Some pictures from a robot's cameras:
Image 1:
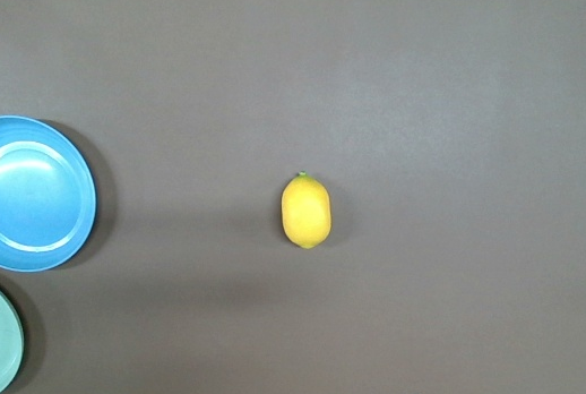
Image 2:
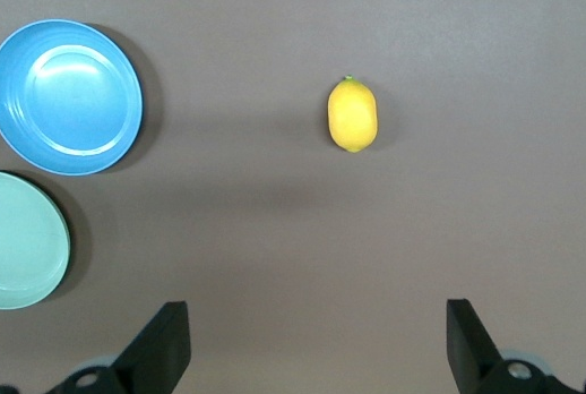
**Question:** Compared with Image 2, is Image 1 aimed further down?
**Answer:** no

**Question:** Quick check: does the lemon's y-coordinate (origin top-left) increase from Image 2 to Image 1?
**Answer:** yes

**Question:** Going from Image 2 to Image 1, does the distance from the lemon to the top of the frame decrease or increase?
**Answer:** increase

